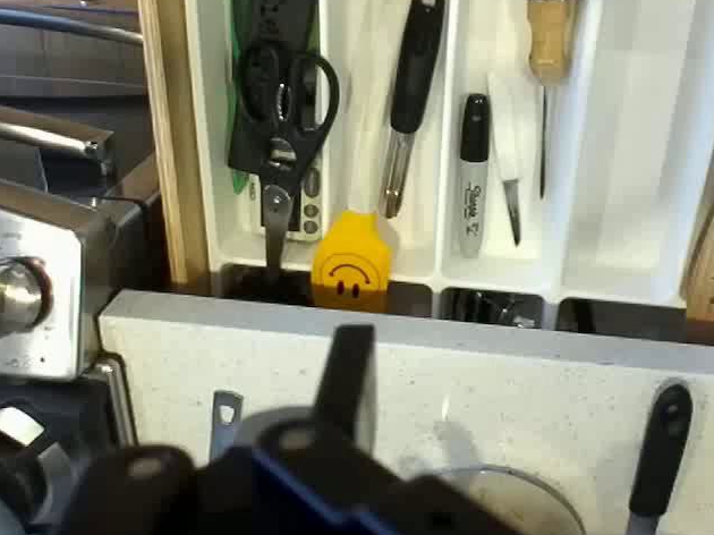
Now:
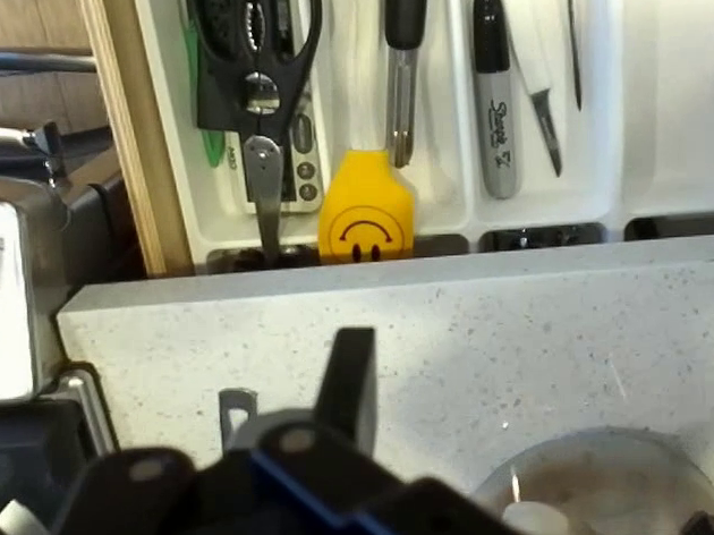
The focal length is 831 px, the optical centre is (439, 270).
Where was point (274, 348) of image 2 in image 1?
[261, 367]
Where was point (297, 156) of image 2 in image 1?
[305, 200]
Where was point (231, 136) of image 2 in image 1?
[254, 177]
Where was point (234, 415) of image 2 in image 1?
[224, 410]
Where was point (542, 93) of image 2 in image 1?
[512, 181]
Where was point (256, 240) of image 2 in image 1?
[262, 261]
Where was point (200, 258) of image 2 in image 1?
[215, 267]
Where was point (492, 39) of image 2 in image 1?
[476, 134]
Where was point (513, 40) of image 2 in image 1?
[495, 136]
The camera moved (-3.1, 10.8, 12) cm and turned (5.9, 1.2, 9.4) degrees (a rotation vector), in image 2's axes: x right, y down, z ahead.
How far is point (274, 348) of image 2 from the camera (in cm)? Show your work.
In image 1: (261, 367)
Lens distortion: small
With the camera's turn undone = (261, 367) rotated by (-5.9, -1.2, -9.4) degrees = (265, 486)
Parallax in y = 486 − 348 = 138 px
Pixels from centre = 486 − 270 = 216 px
Depth = (focal length × move down − pixels from centre × move ahead) / parallax = (831 × 10.8 − 216 × 12) / 138 = (8974.8 − 2592) / 138 = 6382.8 / 138 = 46.3 cm
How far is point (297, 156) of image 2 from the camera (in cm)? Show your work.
In image 1: (305, 200)
Lens distortion: small
With the camera's turn undone = (305, 200) rotated by (-5.9, -1.2, -9.4) degrees = (285, 310)
Parallax in y = 310 − 156 = 154 px
Pixels from centre = 310 − 270 = 40 px
Depth = (focal length × move down − pixels from centre × move ahead) / parallax = (831 × 10.8 − 40 × 12) / 154 = (8974.8 − 480) / 154 = 8494.8 / 154 = 55.2 cm
